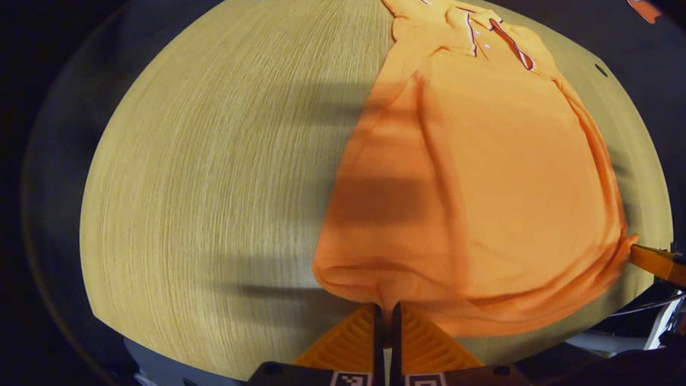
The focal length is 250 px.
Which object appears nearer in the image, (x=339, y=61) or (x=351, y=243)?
(x=351, y=243)

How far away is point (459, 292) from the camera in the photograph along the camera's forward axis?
146mm

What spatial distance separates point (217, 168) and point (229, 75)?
4.88 inches

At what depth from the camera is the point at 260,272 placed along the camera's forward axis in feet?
0.502

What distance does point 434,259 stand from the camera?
154 millimetres

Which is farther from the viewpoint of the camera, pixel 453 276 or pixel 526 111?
pixel 526 111

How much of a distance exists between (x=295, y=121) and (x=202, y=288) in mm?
164

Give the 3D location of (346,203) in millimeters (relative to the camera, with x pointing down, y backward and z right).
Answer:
(8, -169, 2)

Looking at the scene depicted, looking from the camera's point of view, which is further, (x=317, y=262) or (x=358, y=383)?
(x=317, y=262)

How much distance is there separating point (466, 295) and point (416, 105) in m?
0.183

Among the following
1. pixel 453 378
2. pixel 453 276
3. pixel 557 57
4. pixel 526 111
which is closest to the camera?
pixel 453 378

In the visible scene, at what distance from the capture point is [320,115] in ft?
0.625

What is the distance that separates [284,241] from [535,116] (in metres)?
0.286

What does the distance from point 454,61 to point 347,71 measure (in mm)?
125

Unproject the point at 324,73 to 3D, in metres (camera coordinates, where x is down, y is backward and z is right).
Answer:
(-0.129, -0.206, -0.022)

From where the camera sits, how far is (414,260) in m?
0.154

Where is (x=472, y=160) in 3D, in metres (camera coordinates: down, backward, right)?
(-0.032, -0.178, 0.106)

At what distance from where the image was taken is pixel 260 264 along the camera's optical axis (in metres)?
0.155

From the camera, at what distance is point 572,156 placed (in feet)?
0.599

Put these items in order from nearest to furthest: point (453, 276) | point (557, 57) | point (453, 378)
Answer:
point (453, 378) → point (453, 276) → point (557, 57)

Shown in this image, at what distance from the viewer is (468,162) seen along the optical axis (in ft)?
0.582

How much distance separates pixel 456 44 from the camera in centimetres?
22.2

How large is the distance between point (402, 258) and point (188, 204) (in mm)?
171
